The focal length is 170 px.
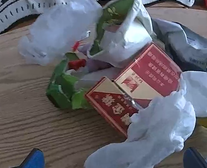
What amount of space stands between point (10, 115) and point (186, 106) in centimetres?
19.7

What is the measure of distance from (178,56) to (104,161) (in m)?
0.128

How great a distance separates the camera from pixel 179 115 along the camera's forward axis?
10.7 centimetres

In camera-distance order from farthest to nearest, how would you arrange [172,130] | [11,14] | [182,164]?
[11,14] → [182,164] → [172,130]

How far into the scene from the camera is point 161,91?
15.1 centimetres

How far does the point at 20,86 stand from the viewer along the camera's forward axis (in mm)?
231

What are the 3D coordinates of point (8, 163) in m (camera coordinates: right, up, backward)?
(-0.102, -0.081, -0.148)

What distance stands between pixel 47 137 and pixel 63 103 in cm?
4.1

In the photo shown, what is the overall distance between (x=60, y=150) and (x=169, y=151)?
10.6cm

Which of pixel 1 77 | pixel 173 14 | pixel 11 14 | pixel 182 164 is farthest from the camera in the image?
pixel 11 14

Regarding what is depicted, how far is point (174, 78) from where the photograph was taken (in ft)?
0.519

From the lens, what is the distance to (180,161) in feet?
0.472

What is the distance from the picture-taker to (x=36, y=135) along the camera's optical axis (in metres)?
0.173

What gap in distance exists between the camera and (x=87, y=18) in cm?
16.8

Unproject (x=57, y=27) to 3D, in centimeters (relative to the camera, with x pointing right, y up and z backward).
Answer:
(-5.1, 6.4, -18.2)

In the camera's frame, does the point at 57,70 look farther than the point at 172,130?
Yes

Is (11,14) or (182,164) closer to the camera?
(182,164)

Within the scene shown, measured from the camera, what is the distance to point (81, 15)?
16.7cm

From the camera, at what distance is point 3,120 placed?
0.619 ft

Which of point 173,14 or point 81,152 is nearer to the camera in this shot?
point 81,152

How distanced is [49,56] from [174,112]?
0.169 metres

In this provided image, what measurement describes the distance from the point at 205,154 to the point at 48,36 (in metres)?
0.219

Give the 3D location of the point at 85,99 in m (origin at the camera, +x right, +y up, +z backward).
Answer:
(-0.017, -0.015, -0.167)
